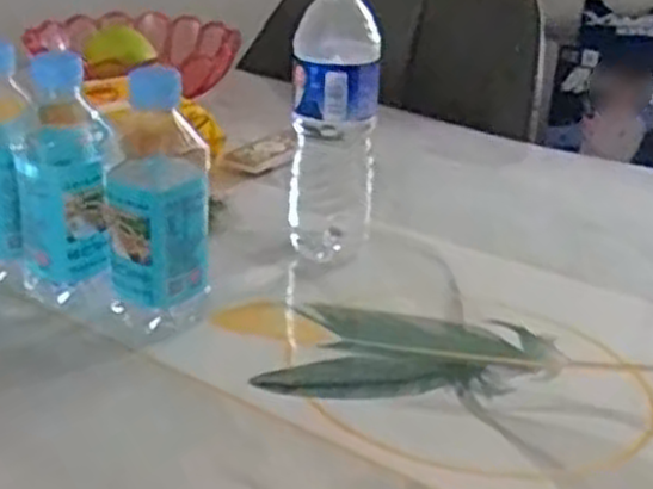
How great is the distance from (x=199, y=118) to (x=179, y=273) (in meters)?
0.30

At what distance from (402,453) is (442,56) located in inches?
35.54

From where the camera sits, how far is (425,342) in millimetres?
646

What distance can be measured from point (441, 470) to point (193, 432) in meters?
0.14

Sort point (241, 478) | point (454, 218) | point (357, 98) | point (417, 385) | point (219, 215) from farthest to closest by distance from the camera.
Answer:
point (454, 218)
point (219, 215)
point (357, 98)
point (417, 385)
point (241, 478)

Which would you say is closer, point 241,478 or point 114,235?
point 241,478

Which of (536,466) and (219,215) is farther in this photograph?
(219,215)

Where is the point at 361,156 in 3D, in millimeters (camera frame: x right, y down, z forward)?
(27, -68, 735)

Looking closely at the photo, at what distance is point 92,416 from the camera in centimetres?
54.5

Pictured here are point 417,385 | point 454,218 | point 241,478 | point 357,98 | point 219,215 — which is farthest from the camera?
point 454,218

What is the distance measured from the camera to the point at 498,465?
53.3cm

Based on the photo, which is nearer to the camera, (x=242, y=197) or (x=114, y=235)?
(x=114, y=235)

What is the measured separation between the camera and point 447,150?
1.11 metres

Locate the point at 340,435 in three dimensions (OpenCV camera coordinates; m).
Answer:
(0.008, 0.113, 0.559)

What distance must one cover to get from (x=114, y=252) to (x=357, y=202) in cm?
20.6

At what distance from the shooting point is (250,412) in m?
0.57

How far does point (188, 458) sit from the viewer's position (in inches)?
20.03

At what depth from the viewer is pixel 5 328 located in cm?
64.3

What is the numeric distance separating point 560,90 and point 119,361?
5.200 ft

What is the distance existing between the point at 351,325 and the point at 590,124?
59.51 inches

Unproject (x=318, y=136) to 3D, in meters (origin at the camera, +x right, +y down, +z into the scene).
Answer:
(-0.007, -0.082, 0.713)

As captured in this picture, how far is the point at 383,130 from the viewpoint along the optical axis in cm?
107.6

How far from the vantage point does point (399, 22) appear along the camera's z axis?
1.31m
